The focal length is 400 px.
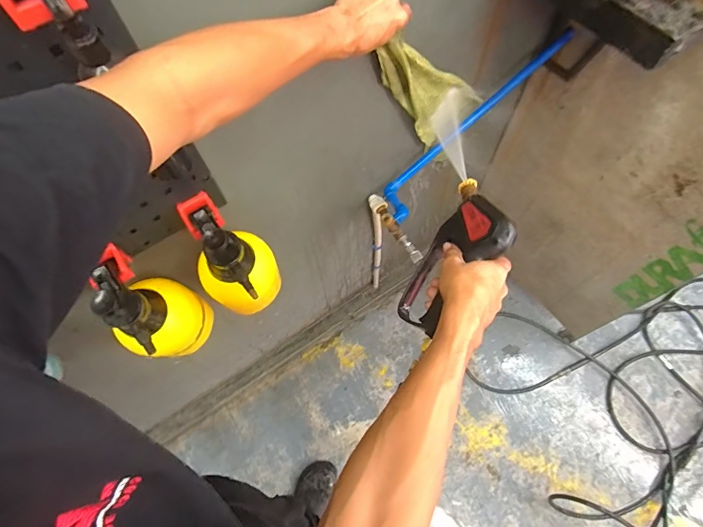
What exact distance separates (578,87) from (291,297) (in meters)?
0.916

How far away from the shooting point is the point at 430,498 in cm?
33.5

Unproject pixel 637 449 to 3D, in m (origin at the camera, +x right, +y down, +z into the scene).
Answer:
(1.025, 0.665, 1.424)

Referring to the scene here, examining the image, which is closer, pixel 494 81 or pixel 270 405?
pixel 494 81

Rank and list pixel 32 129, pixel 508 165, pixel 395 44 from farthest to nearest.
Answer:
pixel 508 165
pixel 395 44
pixel 32 129

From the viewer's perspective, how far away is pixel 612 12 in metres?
0.516

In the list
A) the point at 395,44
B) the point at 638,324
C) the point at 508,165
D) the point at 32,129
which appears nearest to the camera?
the point at 32,129

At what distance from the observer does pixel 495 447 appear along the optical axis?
4.631 feet

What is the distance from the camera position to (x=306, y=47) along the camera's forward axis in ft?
1.364

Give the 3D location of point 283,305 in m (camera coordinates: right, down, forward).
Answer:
(-0.209, 0.128, 1.222)

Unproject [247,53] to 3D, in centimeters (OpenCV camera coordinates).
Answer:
(-9.2, -18.4, 35.0)

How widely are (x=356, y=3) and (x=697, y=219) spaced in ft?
2.828

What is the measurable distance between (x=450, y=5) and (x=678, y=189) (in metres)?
0.632

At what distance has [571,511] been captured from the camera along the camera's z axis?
132.2cm

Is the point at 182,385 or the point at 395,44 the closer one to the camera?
the point at 395,44

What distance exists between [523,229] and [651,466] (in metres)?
0.963

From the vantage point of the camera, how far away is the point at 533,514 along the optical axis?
132.7 centimetres

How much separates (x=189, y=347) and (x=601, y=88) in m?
1.002

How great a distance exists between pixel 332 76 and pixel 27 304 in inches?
19.49

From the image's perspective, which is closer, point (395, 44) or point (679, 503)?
point (395, 44)

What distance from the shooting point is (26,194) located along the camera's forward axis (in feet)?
0.683

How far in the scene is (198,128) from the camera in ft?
1.116

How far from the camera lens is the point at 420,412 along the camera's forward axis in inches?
14.30
